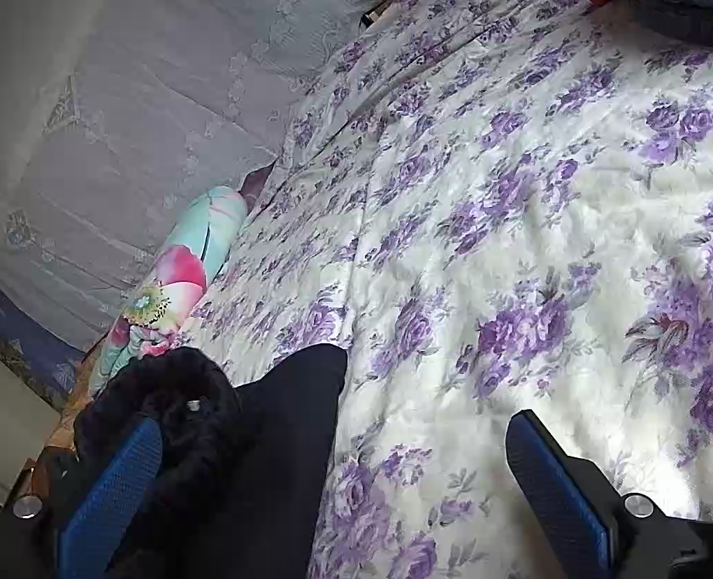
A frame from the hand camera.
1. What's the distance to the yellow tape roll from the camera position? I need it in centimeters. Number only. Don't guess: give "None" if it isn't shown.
None
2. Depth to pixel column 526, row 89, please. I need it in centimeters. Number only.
29.2
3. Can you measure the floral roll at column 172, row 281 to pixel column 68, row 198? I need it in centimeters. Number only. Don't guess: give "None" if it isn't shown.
58.1
